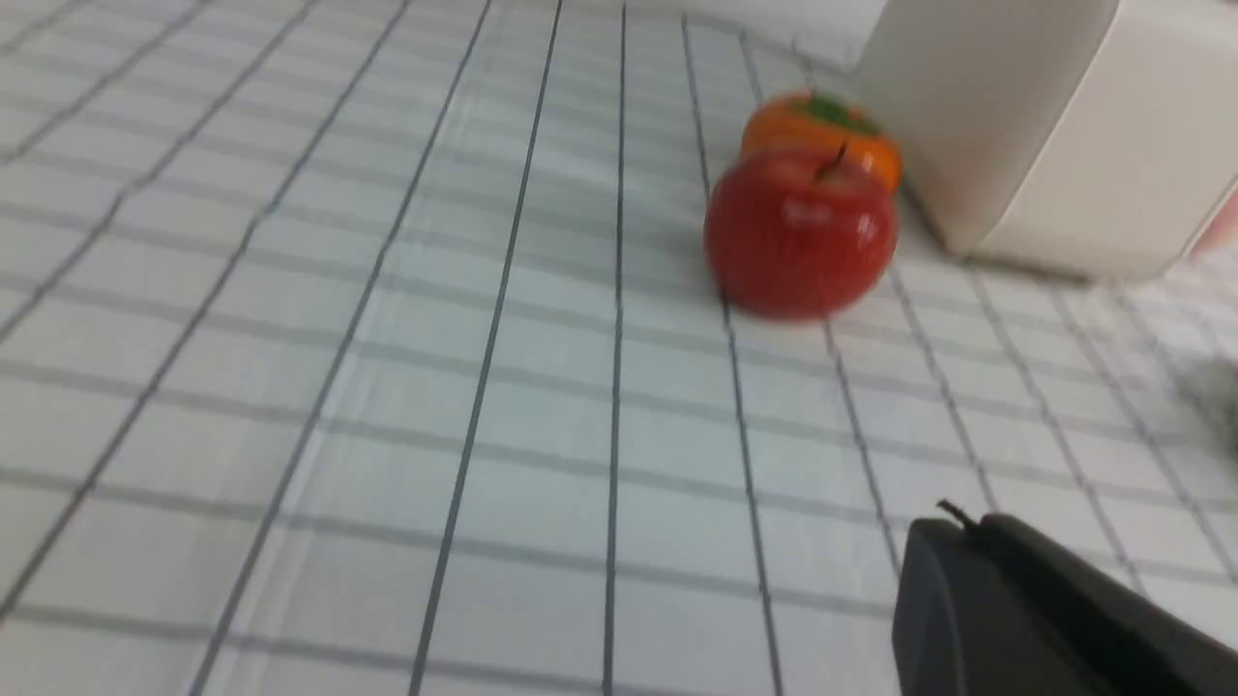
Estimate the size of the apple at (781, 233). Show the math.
Physical size ~ 7.8 cm
Endpoints: (704, 233), (896, 233)
Size in the image = 896 - 704 = 192 px
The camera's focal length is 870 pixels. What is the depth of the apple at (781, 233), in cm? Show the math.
Distance from the camera = focal length * physical size / size in the image = 870 * 7.8 / 192 = 35.3 cm
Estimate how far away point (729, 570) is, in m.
0.275
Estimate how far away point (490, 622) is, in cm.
23.8
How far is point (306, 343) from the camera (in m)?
0.305
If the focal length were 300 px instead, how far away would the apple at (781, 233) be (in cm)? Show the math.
Distance from the camera = focal length * physical size / size in the image = 300 * 7.8 / 192 = 12.2 cm
